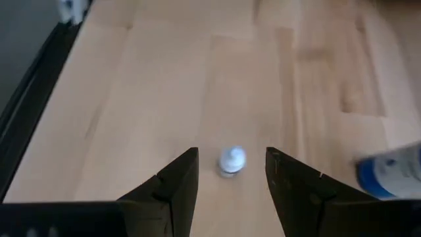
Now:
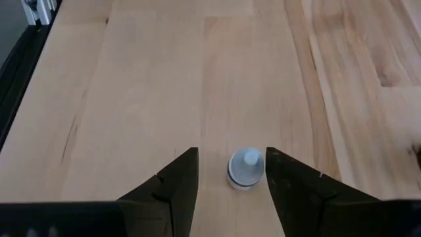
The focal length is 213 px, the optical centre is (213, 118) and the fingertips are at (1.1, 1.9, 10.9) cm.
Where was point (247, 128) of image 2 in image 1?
[235, 131]
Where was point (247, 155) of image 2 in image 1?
[233, 151]
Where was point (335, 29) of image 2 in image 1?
[315, 60]
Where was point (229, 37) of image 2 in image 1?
[230, 56]
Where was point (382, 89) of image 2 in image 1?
[341, 114]
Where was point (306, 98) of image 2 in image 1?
[282, 114]
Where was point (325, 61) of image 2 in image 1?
[302, 85]
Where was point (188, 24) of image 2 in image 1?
[199, 40]
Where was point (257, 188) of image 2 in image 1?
[239, 177]
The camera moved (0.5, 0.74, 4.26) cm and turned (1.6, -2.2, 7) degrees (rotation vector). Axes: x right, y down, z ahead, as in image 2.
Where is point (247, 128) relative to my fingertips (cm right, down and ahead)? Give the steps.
In image 1: (235, 131)
Lens distortion: small
Corrected for the turn = (235, 131) rotated by (-1.6, 2.2, -7) degrees = (245, 134)
Shift in y = 134 - 128 = 6 px, too small to triangulate
Estimated depth ≈ 14.5 cm
Right of the camera = (x - centre x) × depth / focal length = (247 - 213) × 14.5 / 213 = 2.3 cm
Down from the camera = (y - centre y) × depth / focal length = (128 - 118) × 14.5 / 213 = 0.7 cm
Offset = (right, down, depth) - fingertips = (2.3, 0.7, 14.5) - (1.1, 1.9, 10.9) = (1.2, -1.2, 3.6) cm
Would closing now pinch that exact spot? no
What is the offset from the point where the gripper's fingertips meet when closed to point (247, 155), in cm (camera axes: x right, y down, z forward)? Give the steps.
In image 1: (233, 151)
Lens distortion: small
Corrected for the turn = (233, 151) rotated by (-1.6, 2.2, -7) degrees = (246, 154)
Shift in x = 246 - 247 = -1 px, too small to triangulate
Estimated depth ≈ 10.1 cm
Right of the camera = (x - centre x) × depth / focal length = (247 - 213) × 10.1 / 213 = 1.6 cm
Down from the camera = (y - centre y) × depth / focal length = (155 - 118) × 10.1 / 213 = 1.8 cm
Offset = (right, down, depth) - fingertips = (1.6, 1.8, 10.1) - (1.1, 1.9, 10.9) = (0.5, -0.1, -0.8) cm
Would closing now pinch that exact spot? yes
